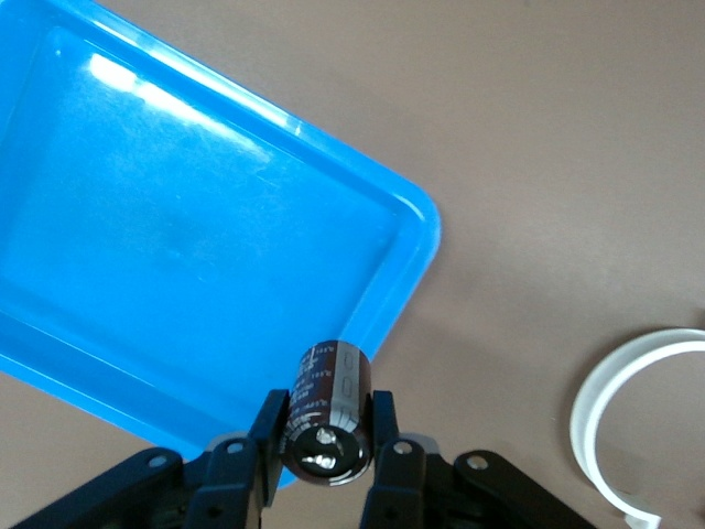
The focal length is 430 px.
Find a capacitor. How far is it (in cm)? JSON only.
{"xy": [326, 435], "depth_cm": 13.0}
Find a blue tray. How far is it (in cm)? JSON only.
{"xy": [192, 236], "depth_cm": 32.3}
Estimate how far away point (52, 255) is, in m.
0.32
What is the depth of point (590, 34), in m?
0.30
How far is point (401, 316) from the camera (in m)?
0.34
